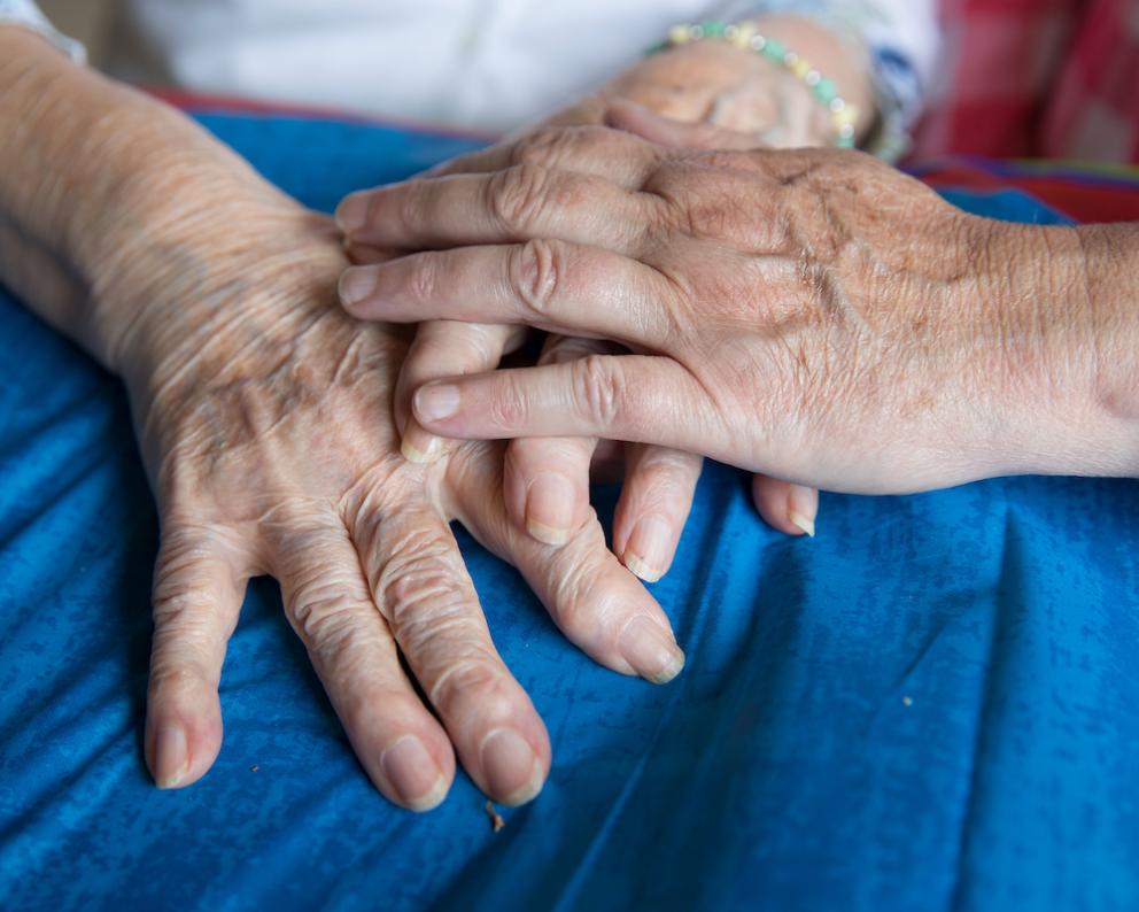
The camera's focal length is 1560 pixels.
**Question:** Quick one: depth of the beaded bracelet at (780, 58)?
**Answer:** 17.2 inches

